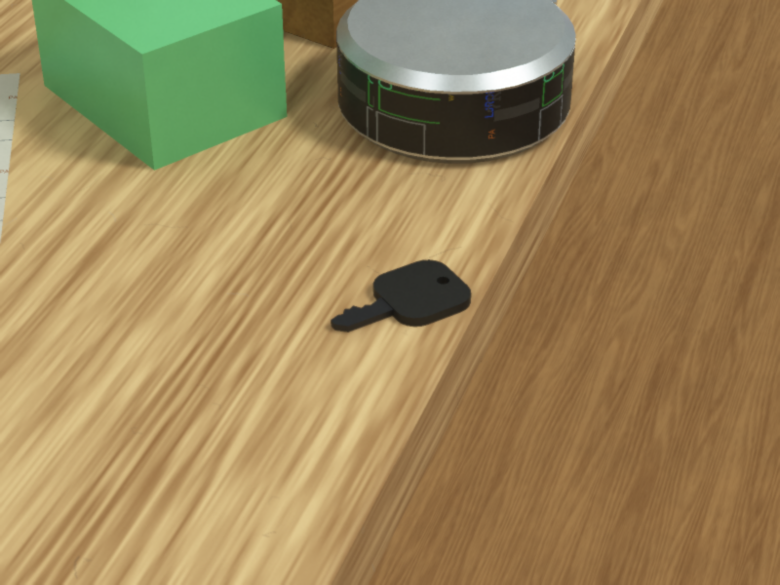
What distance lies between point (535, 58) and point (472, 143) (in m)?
0.04

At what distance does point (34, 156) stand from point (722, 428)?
1334 millimetres

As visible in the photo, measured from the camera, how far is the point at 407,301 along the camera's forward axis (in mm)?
500

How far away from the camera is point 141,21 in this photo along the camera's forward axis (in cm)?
55.8

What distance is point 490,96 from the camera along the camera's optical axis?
55.0 cm

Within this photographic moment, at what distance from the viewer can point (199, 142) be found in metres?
0.57

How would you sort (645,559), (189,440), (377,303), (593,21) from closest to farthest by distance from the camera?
(189,440), (377,303), (593,21), (645,559)

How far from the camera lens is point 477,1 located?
0.59 m

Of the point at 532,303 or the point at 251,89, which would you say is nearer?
the point at 251,89

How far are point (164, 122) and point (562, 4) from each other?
19.1 cm

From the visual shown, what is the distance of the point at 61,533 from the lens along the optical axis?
0.43 meters

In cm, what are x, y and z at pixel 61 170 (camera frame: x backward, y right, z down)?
(-56.7, -11.4, -4.2)

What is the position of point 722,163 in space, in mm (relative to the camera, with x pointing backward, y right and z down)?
(-2233, 454, -176)

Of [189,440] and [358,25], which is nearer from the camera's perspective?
[189,440]

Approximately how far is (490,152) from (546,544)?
1142mm

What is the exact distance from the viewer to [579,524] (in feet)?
5.51

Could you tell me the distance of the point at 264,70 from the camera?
1.895 ft
